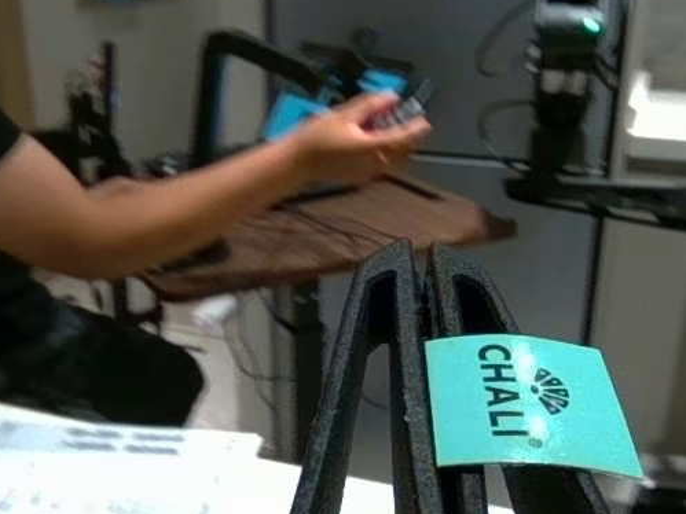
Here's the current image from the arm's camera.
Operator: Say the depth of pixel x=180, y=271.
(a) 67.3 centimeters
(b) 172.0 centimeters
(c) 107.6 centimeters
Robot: (c)
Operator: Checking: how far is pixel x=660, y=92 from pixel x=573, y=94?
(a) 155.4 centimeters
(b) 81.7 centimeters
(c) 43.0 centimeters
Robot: (b)
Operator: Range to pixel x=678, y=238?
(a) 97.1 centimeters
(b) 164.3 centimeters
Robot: (b)
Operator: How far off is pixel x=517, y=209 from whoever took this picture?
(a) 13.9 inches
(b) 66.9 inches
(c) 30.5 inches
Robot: (b)
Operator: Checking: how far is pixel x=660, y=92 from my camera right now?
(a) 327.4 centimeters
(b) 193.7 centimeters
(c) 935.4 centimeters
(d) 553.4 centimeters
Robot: (b)
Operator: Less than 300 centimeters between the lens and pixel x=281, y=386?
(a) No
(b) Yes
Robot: (b)
